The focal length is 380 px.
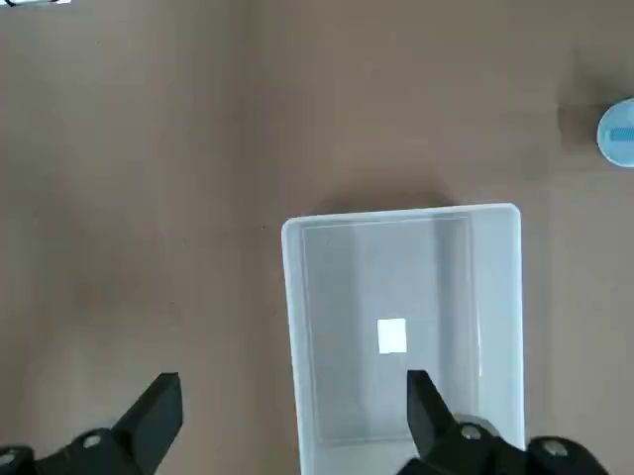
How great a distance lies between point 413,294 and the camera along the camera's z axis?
0.488 m

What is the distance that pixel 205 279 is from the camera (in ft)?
1.613

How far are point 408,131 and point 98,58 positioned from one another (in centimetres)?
39.3

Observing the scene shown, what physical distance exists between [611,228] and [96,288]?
2.173 ft

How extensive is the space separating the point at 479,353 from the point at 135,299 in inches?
17.69

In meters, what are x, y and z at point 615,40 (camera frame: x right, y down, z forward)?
(0.358, -0.240, 0.460)

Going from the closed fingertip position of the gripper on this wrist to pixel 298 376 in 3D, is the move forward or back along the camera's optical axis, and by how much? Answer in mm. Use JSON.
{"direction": "forward", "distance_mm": 248}

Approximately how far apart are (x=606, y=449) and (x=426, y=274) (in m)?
0.339

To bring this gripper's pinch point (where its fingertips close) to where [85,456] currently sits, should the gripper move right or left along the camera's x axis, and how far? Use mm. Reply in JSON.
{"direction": "left", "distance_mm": 47}

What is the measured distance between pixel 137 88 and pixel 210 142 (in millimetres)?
112

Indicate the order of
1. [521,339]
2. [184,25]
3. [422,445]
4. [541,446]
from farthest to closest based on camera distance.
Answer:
[184,25] > [521,339] > [422,445] > [541,446]

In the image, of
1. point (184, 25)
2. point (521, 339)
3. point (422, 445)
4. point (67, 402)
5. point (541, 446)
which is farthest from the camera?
point (67, 402)

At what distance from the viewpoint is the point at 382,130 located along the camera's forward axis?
47.3 cm

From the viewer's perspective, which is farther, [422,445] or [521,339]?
[521,339]

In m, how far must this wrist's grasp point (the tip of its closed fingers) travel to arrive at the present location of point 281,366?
0.365

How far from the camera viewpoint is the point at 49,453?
514 millimetres

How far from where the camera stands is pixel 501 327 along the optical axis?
0.427 meters

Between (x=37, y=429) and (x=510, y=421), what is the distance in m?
0.600

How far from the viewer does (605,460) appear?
1.660 ft

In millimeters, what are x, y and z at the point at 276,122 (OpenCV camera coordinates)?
(-51, -145, 473)

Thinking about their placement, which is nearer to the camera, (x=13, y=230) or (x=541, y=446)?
(x=541, y=446)

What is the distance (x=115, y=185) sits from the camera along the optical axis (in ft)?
1.582

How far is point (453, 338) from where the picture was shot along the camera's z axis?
492mm

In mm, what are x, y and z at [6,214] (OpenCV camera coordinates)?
(-399, -32, 487)

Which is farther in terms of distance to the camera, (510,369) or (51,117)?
(51,117)

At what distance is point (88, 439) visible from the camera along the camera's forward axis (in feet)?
0.315

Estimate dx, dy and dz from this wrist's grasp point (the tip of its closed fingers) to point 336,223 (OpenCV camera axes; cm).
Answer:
(3.1, -7.5, 32.4)
